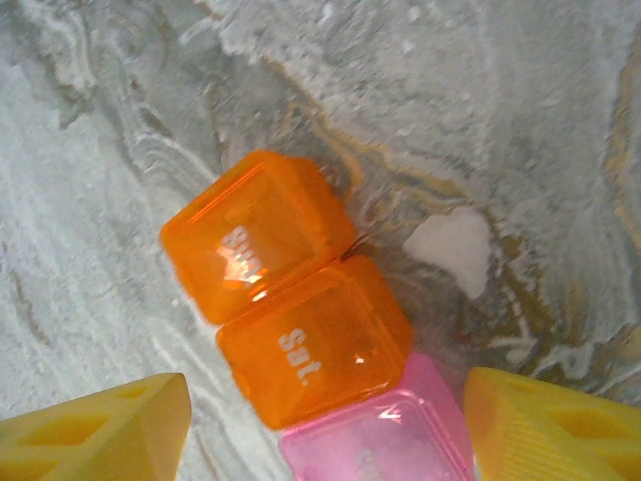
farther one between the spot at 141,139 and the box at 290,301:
spot at 141,139
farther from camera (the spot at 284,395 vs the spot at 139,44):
spot at 139,44
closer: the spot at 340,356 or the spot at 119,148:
spot at 340,356
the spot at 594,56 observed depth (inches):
3.0
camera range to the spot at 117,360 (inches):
5.7
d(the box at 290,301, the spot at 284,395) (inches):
0.9
